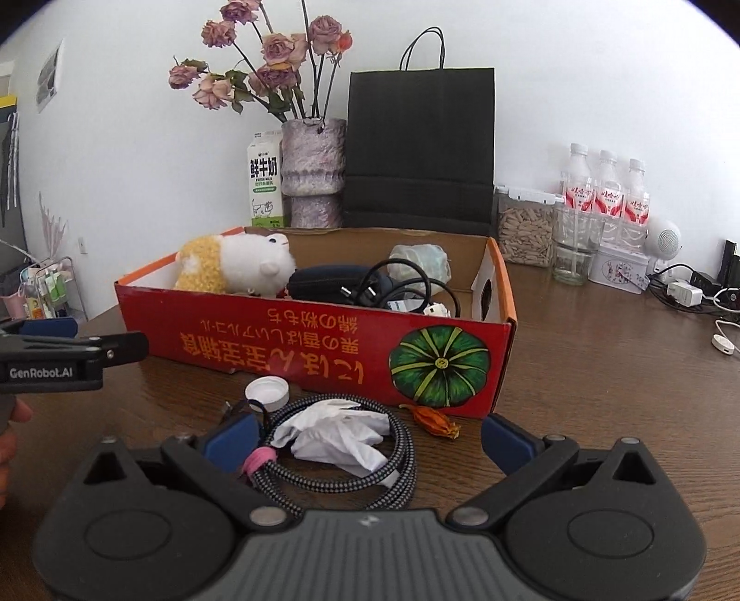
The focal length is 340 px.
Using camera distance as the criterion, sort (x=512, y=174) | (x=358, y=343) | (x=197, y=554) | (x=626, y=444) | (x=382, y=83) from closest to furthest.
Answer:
(x=197, y=554) → (x=626, y=444) → (x=358, y=343) → (x=382, y=83) → (x=512, y=174)

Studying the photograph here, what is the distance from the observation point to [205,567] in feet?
0.128

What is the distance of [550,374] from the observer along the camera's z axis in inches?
10.10

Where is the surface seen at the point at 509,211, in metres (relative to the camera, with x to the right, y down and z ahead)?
(0.222, -0.195, 0.494)

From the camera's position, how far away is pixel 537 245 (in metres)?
0.506

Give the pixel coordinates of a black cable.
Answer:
[403, 284]

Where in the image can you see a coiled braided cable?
[370,481]

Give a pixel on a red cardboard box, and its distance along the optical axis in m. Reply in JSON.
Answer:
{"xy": [324, 352], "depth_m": 0.214}

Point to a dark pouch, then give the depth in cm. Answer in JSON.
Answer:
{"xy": [324, 282], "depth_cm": 23.7}

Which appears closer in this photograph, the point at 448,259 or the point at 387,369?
the point at 387,369

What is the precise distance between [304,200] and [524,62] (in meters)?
0.507

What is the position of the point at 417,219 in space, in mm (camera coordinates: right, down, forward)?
(78, -191, 550)

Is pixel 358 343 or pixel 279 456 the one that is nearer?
pixel 279 456

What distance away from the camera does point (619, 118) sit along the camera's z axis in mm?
417

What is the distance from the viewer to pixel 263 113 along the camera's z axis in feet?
2.132

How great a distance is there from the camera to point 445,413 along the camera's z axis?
21.5 cm

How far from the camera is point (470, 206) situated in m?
0.507

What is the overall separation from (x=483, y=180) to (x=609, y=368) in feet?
1.155

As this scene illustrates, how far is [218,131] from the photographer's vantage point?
27.61 inches

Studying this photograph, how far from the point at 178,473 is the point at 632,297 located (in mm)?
586

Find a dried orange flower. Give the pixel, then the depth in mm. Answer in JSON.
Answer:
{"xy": [435, 423], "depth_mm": 196}

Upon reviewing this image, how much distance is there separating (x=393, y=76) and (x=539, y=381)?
0.527m

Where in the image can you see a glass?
(576, 250)
